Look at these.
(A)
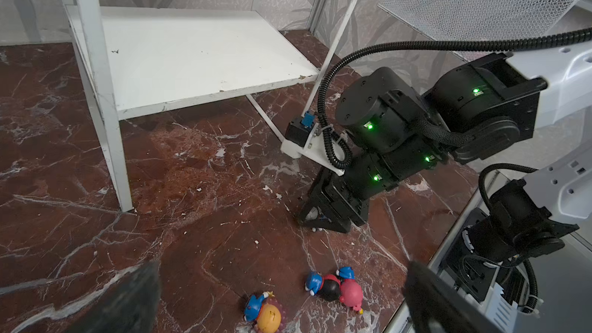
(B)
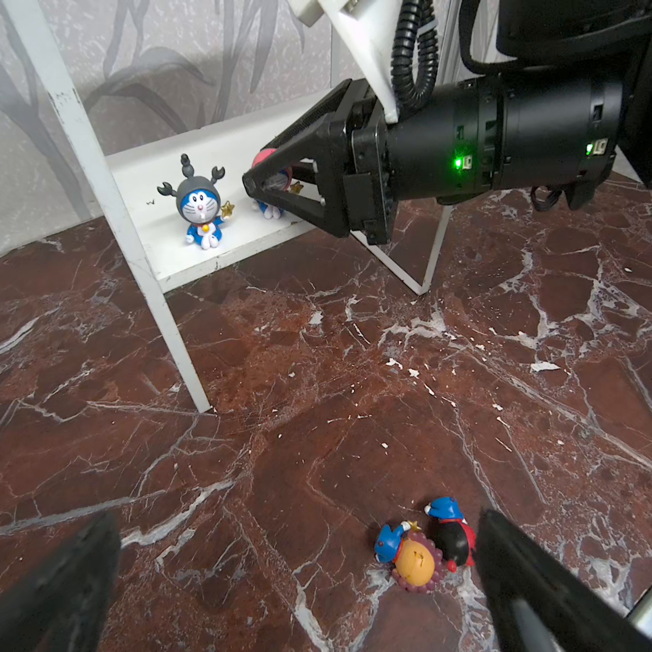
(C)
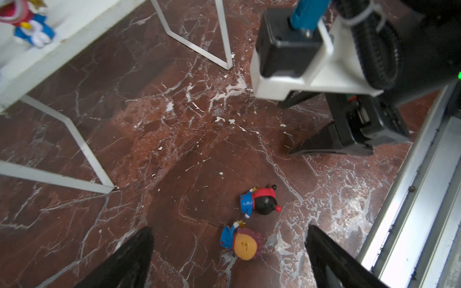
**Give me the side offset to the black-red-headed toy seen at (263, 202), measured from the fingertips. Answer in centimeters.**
Right by 4.2 centimetres

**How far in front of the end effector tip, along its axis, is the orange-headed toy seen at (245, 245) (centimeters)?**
Around 4.9 centimetres

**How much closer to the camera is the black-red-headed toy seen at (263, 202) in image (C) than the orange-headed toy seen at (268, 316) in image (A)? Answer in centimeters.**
8.8 centimetres

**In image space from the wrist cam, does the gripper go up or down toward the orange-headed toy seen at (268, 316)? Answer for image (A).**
Down

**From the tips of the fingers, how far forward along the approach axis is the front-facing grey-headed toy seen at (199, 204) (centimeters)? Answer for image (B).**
Around 18.6 centimetres

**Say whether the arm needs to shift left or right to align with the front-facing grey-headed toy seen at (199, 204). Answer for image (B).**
Left

